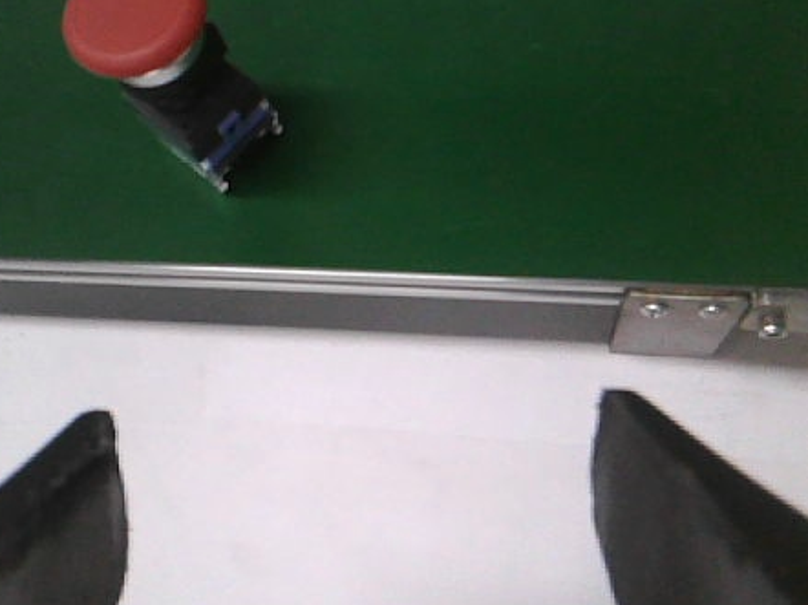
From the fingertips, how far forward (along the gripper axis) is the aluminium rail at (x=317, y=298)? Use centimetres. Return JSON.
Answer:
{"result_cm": 16.8}
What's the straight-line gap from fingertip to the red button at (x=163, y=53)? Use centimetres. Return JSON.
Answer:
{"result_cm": 13.0}
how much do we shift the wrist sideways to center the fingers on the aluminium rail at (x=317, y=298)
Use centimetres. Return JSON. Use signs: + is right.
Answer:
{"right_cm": -1.4}
